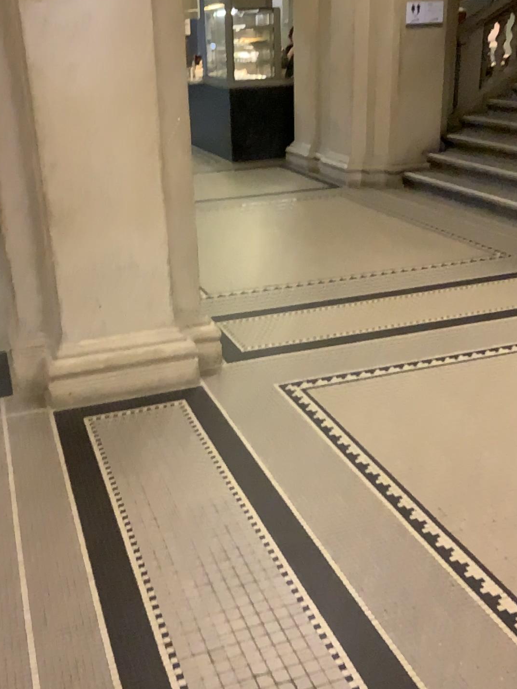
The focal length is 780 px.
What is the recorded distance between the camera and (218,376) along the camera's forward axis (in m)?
3.78

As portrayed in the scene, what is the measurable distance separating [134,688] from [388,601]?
75cm

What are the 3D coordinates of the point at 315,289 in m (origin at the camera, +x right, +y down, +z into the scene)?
(0.35, -0.34, 4.75)

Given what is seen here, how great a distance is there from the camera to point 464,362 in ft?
12.6

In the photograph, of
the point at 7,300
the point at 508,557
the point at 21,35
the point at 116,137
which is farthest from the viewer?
the point at 7,300

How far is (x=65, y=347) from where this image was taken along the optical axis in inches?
140

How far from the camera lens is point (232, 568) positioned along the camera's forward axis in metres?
2.43

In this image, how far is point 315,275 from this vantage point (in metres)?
4.94

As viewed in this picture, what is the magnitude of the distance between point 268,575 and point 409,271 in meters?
3.00

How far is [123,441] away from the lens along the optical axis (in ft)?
10.5

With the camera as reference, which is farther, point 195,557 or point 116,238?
point 116,238

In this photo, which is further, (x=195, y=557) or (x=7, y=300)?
(x=7, y=300)

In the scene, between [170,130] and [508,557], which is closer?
[508,557]

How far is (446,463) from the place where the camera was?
2962 mm

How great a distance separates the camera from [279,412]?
3399 millimetres

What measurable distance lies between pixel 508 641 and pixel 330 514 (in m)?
0.74

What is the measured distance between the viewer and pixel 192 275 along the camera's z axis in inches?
152

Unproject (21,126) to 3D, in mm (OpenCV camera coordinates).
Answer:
(-1008, -930, 3261)

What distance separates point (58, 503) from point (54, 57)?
1.78m

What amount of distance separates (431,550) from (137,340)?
1.73 metres

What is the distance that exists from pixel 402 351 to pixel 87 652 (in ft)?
7.73

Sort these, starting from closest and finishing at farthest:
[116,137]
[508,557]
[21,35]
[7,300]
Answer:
[508,557] < [21,35] < [116,137] < [7,300]

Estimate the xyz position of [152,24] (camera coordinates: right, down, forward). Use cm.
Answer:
(-44, -133, 317)
